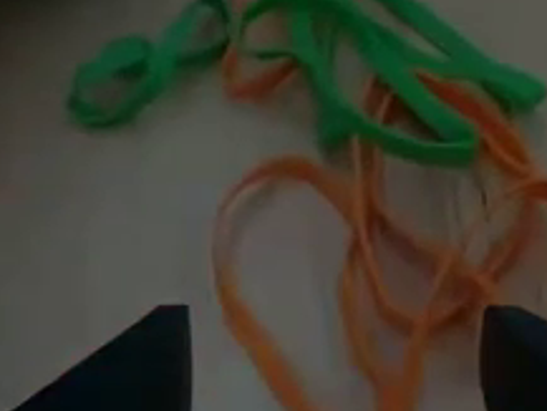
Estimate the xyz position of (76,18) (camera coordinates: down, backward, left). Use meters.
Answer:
(-0.057, -0.249, 0.060)

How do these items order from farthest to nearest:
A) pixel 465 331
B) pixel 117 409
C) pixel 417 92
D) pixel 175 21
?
pixel 175 21
pixel 417 92
pixel 465 331
pixel 117 409

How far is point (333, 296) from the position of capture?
7.61 inches

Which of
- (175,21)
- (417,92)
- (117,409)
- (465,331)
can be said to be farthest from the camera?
(175,21)

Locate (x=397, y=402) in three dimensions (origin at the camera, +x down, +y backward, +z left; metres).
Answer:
(0.043, -0.178, -0.027)

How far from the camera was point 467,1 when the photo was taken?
0.231 metres

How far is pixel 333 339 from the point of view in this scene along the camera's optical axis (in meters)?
0.188

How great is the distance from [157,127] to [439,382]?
0.101 metres

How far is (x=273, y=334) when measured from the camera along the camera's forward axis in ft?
0.625

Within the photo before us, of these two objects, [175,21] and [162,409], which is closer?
[162,409]

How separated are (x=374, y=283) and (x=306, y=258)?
0.059 ft

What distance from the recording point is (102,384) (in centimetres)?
8.0

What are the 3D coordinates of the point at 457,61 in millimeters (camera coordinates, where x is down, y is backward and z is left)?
(-38, -218, -49)

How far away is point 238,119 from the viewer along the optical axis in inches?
8.73

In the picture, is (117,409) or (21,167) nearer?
(117,409)

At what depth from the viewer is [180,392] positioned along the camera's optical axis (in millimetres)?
91

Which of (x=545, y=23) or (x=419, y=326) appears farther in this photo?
(x=545, y=23)

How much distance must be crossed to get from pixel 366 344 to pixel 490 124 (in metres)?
0.065

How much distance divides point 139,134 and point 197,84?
22mm

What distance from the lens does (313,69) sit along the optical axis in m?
0.218

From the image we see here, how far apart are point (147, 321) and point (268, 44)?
144 mm

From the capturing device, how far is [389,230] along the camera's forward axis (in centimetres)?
19.9

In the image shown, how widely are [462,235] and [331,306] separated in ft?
0.117
